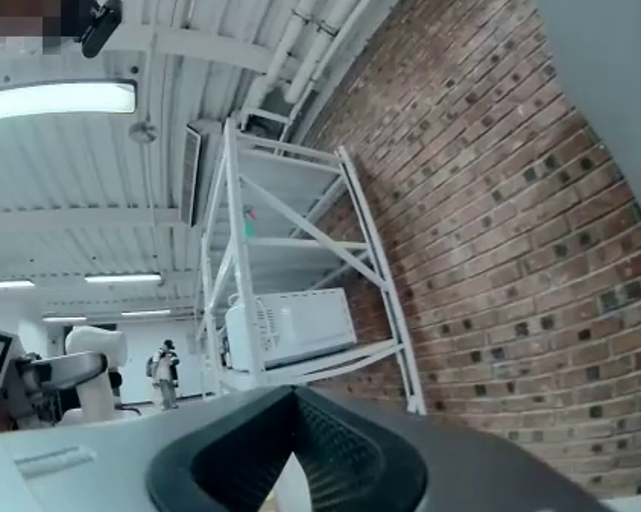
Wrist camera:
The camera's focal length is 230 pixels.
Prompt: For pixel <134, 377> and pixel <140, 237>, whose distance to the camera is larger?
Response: pixel <134, 377>

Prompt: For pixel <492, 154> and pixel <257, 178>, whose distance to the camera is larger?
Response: pixel <257, 178>

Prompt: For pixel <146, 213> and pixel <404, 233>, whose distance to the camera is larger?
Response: pixel <146, 213>

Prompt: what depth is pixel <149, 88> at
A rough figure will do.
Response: 115 cm

